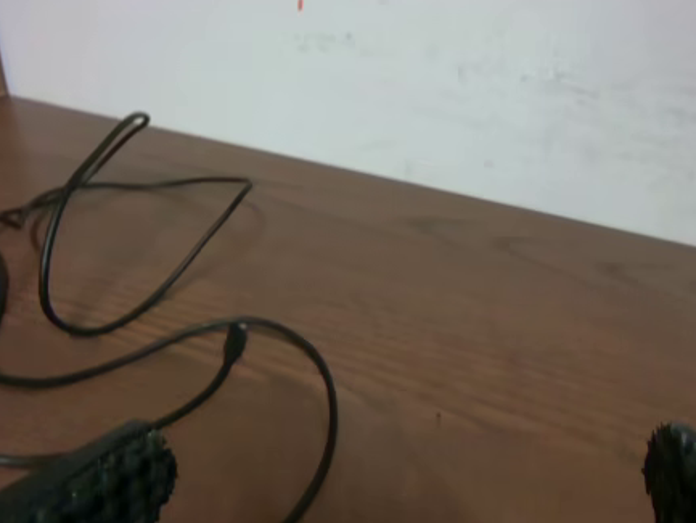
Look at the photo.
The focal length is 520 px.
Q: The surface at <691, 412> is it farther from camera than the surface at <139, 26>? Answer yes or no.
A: No
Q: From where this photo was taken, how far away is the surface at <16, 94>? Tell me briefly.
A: 678 millimetres or so.
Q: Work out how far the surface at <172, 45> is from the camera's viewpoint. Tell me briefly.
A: It's about 604 millimetres away.
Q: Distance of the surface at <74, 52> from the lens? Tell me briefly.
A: The surface at <74, 52> sits about 635 millimetres away.
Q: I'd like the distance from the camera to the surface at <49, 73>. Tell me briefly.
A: I'd say 655 millimetres.
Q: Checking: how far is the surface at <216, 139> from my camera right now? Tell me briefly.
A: Approximately 646 millimetres.
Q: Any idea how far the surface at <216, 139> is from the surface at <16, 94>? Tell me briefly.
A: That's roughly 249 millimetres.
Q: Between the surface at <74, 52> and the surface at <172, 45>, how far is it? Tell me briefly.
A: I'd say 121 millimetres.
